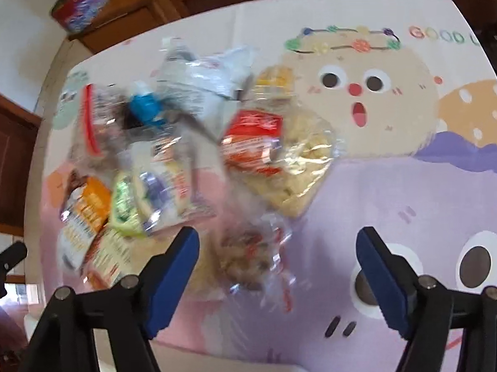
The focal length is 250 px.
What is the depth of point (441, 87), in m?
0.220
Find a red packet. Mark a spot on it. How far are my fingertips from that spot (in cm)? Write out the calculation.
Where the fingertips would meet: at (279, 232), depth ≈ 12.9 cm
Red packet: at (251, 138), depth ≈ 17.5 cm
Forward = object depth - fingertip depth = 17.5 - 12.9 = 4.6 cm
Right of the fingertips ≈ -1.9 cm
Down from the fingertips ≈ -5.3 cm
Total distance = √(forward² + right² + down²) = √(4.6² + (-1.9)² + (-5.3)²) = 7.3 cm
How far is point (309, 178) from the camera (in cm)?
19.3
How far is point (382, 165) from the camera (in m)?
0.209
